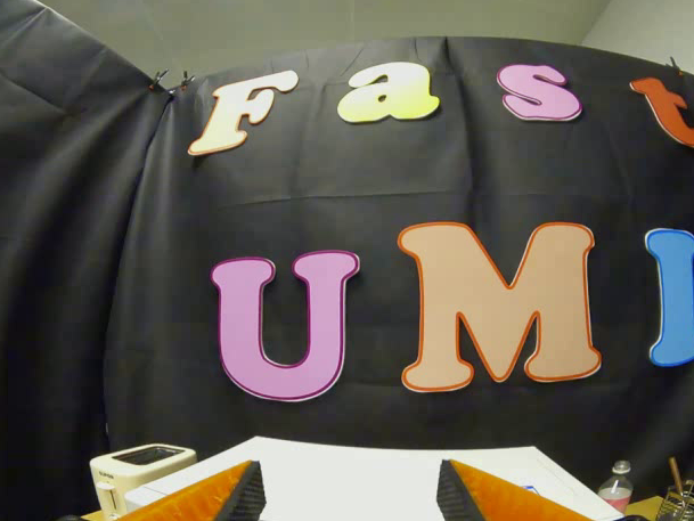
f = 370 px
Q1. Estimate the distance between the camera and the spot at pixel [227, 230]. A rough figure will do.
A1. The spot at pixel [227, 230] sits 716mm from the camera.

Q2. Estimate the distance between the camera and the spot at pixel [202, 229]. A rough figure will do.
A2. The spot at pixel [202, 229] sits 738mm from the camera.

Q3. Estimate the distance between the camera and the spot at pixel [214, 119]. A rough figure will do.
A3. The spot at pixel [214, 119] sits 879mm from the camera.

Q4. Estimate the distance between the camera and the spot at pixel [564, 202]. A rough figure will do.
A4. The spot at pixel [564, 202] sits 552mm from the camera.

Q5. Estimate the distance between the camera and the spot at pixel [653, 383]. A rough figure will do.
A5. The spot at pixel [653, 383] sits 435mm from the camera.

Q6. Estimate the distance between the camera and the spot at pixel [65, 429]. A rough figure will do.
A6. The spot at pixel [65, 429] sits 521mm from the camera.

Q7. how far is the spot at pixel [65, 429] from the spot at pixel [653, 383] in real life
A rough figure will do.
A7. The spot at pixel [653, 383] and the spot at pixel [65, 429] are 1162mm apart.

